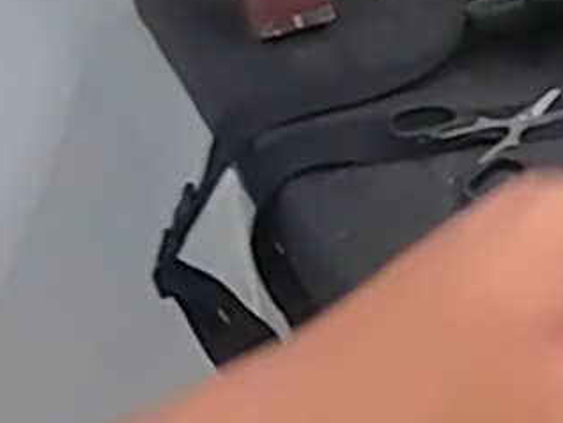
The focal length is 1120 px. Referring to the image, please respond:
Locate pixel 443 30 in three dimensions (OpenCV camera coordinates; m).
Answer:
(0.104, -0.117, 0.711)

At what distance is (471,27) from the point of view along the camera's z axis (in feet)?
2.20

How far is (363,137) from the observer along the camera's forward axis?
24.32 inches

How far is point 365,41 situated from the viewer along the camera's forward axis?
2.347 feet

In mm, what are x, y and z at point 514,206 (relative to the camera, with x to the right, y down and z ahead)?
(59, -1, 278)

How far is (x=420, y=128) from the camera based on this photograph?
61.9 centimetres

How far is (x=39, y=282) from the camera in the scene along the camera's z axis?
43.72 inches

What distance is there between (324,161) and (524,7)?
0.15m

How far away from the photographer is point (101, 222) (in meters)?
1.08

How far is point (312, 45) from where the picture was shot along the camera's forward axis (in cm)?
72.0

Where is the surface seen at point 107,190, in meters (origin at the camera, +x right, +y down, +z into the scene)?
(-0.158, -0.021, 1.057)

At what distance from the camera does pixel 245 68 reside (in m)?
0.73

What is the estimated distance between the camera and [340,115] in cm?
66.1
